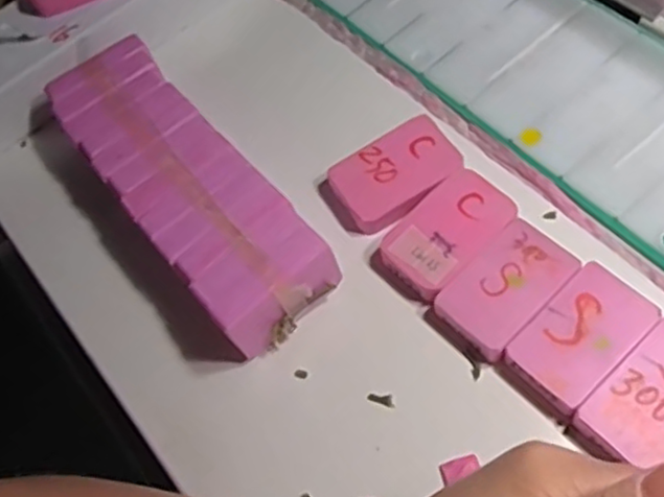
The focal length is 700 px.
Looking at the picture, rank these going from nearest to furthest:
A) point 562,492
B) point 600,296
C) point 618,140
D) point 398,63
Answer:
point 562,492, point 600,296, point 618,140, point 398,63

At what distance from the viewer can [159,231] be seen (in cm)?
38.0

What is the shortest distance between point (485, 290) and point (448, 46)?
0.181 meters

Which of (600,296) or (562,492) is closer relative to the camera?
(562,492)

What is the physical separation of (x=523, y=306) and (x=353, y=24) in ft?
0.780

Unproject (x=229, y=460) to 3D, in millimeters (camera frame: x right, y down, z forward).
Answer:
(-53, 110, 361)

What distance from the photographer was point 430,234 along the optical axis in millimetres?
379

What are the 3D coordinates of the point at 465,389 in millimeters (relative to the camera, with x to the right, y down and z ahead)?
(68, 72, 354)

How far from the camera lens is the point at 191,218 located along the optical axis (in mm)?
380

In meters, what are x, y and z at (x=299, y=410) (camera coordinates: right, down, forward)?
(-0.017, 0.085, 0.363)

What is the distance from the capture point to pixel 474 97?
43.2cm

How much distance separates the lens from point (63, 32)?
47.0cm

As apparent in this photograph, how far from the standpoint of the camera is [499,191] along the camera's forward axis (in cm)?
38.7

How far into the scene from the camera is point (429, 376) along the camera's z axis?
360mm

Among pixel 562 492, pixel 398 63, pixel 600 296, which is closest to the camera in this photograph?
pixel 562 492

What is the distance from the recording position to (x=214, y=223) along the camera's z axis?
0.376 m

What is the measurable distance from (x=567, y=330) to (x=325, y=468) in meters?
0.138

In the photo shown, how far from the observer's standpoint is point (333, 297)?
39.3cm

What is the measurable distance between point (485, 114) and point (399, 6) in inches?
4.26

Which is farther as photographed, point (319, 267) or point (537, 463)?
point (319, 267)

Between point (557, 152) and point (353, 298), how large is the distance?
0.475ft

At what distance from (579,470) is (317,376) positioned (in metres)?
0.182

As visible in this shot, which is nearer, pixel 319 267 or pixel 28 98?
pixel 319 267
